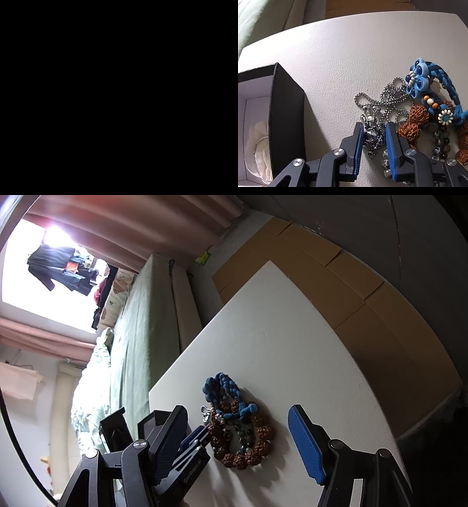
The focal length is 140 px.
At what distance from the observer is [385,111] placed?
13.0 centimetres

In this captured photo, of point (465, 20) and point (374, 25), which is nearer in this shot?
point (374, 25)

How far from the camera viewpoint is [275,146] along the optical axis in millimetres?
78

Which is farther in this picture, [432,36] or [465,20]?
[465,20]

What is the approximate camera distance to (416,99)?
0.130 m

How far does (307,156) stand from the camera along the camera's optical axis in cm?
12.3

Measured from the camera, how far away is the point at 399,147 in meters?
0.079

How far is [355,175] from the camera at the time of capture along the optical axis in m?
0.066

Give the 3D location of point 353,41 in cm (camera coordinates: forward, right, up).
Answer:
(16.7, -0.1, 6.6)

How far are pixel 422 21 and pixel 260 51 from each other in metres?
0.272

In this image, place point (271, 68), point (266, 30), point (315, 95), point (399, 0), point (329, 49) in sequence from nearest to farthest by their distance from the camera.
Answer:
point (271, 68) → point (315, 95) → point (329, 49) → point (266, 30) → point (399, 0)

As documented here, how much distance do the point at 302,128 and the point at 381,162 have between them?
0.086 metres

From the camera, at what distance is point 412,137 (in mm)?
100

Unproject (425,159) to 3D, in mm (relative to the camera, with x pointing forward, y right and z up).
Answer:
(64, 40, -39)

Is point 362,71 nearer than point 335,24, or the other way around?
point 362,71

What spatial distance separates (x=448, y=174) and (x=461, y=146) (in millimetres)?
84

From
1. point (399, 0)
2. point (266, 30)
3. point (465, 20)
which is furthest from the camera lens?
point (399, 0)

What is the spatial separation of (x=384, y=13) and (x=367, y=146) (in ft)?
0.628

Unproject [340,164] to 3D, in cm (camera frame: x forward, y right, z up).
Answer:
(7.3, -0.9, -4.2)

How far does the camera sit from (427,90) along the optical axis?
0.104m

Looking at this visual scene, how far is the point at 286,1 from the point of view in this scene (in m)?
0.459

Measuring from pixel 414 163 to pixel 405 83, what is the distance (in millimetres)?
92

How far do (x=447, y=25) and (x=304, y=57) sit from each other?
0.765 ft
